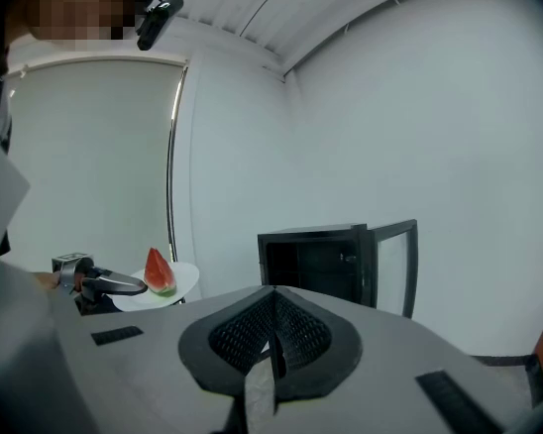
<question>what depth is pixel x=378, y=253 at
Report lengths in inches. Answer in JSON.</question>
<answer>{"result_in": 13.9}</answer>
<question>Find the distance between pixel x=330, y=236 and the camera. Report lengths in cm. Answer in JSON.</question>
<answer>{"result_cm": 45.3}</answer>
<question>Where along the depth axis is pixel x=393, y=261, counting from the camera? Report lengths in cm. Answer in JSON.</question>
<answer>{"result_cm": 44.5}</answer>
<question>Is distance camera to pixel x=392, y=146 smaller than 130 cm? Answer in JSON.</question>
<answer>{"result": true}</answer>
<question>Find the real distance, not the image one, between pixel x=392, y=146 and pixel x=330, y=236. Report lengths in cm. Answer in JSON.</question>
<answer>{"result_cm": 88.0}</answer>
